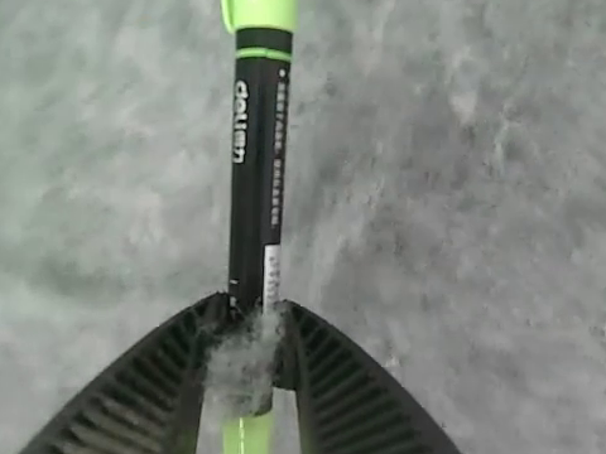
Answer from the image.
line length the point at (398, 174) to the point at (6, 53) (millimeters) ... 112
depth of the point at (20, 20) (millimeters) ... 149
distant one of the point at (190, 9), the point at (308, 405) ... point at (190, 9)
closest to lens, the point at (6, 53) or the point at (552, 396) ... point at (6, 53)
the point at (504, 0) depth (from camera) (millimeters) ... 157
